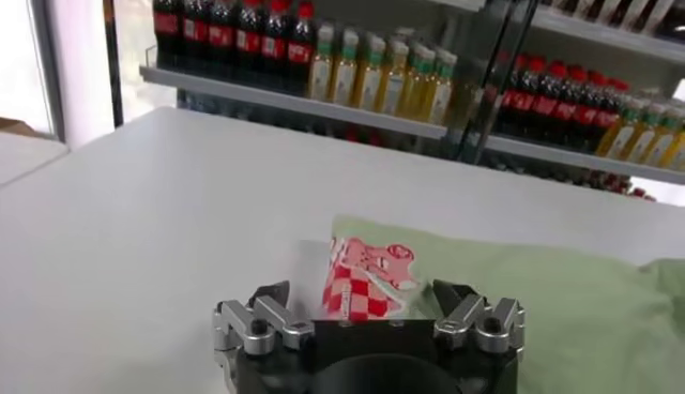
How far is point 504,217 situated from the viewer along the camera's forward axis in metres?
0.427

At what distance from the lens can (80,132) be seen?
1.694 meters

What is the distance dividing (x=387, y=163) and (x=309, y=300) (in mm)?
292

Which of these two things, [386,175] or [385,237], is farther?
[386,175]

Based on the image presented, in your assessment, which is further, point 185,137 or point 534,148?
point 534,148

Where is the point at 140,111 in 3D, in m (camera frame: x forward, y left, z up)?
(1.581, 0.910, 0.409)

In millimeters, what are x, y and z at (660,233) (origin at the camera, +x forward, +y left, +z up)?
(485, -441, -43)

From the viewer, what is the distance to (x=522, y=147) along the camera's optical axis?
1.101 m

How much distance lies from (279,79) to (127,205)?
0.801m

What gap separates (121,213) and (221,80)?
80.9cm

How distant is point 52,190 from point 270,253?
192 mm

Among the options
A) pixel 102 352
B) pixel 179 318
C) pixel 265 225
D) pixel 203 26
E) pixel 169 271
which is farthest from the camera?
pixel 203 26

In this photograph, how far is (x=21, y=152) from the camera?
33.0cm

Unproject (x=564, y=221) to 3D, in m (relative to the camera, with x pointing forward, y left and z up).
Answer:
(0.453, -0.287, -0.024)

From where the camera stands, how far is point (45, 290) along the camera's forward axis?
20.9cm

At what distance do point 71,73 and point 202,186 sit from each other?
1724 mm

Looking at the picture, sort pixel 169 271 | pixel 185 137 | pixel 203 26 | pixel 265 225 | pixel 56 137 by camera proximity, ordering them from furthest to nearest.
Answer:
1. pixel 56 137
2. pixel 203 26
3. pixel 185 137
4. pixel 265 225
5. pixel 169 271

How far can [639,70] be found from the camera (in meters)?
1.371

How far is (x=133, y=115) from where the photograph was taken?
159.9 cm

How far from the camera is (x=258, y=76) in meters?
1.008

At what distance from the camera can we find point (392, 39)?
3.727 ft

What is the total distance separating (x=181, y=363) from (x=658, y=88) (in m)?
1.915

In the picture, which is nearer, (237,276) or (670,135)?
(237,276)
